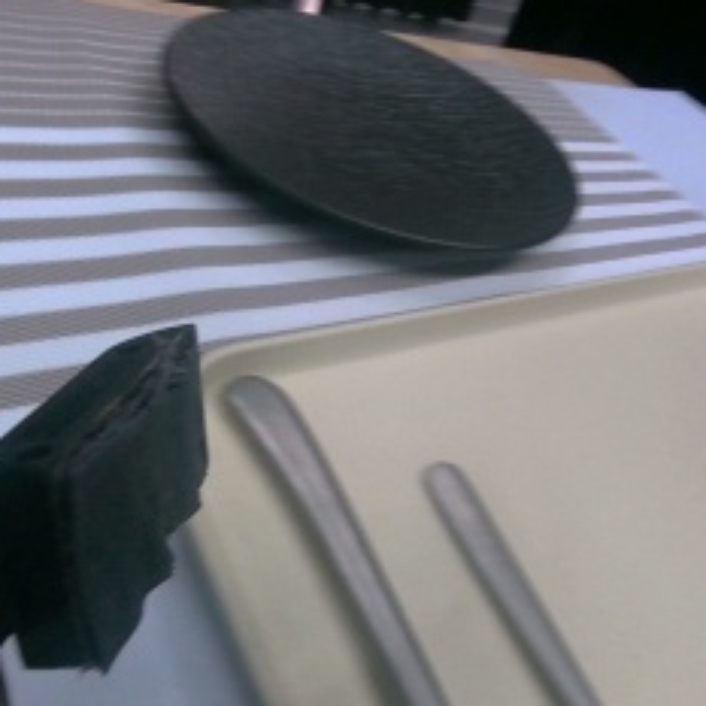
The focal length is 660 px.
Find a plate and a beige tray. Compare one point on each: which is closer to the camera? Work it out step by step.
Plate: pixel (331, 110), depth ≈ 33.5 cm
Beige tray: pixel (559, 389), depth ≈ 25.1 cm
Depths: 25.1 < 33.5
Answer: beige tray
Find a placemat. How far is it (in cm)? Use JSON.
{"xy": [34, 228], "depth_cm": 21.8}
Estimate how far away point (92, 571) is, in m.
0.067
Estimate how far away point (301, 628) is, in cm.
15.4
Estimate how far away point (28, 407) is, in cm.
17.3
